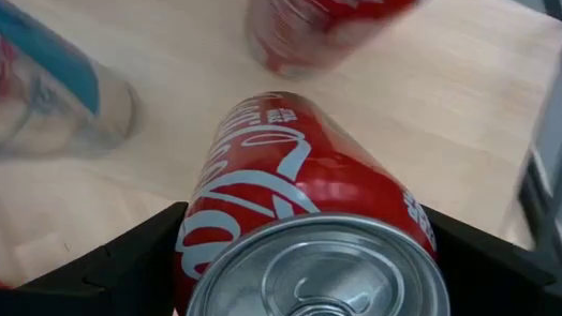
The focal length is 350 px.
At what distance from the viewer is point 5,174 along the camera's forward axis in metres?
0.326

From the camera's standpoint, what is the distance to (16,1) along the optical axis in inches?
7.59

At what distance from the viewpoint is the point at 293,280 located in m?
0.072

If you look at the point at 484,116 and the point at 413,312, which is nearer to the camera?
the point at 413,312

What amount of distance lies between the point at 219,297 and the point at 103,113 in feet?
0.391

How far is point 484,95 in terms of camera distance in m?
0.241

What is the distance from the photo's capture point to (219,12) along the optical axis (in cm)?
21.1

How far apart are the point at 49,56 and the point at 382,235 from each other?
110mm

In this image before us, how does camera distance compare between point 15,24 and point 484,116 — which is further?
point 484,116

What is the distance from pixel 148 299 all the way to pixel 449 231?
0.071m

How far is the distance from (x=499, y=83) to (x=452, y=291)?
0.212 metres

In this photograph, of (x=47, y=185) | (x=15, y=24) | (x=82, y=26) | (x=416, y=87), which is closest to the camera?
(x=15, y=24)

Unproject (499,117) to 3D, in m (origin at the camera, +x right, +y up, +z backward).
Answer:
(0.150, 0.028, -0.244)

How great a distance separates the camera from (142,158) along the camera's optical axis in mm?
209

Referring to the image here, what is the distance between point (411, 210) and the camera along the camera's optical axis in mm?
78

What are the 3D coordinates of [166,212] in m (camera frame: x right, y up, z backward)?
(-0.032, -0.015, -0.097)

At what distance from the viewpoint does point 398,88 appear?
232mm

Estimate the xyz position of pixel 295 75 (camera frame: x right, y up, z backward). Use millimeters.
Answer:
(9, 50, -211)

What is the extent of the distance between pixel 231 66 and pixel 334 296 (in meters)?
0.169

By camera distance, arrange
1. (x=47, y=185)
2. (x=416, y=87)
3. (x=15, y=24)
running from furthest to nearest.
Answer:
(x=47, y=185), (x=416, y=87), (x=15, y=24)

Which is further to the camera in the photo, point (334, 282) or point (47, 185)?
point (47, 185)

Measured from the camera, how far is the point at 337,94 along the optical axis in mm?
225

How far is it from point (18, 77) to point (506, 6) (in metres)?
0.282
